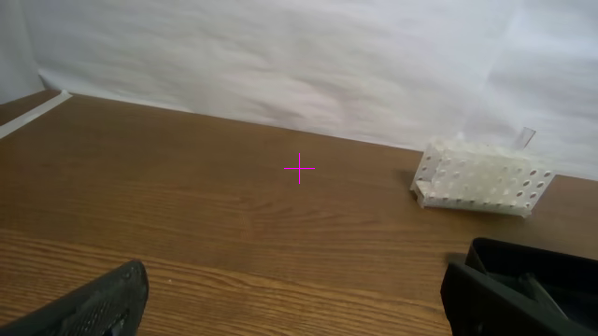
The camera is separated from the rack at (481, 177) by 44.2 centimeters.
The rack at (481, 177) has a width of 10.0 centimeters.
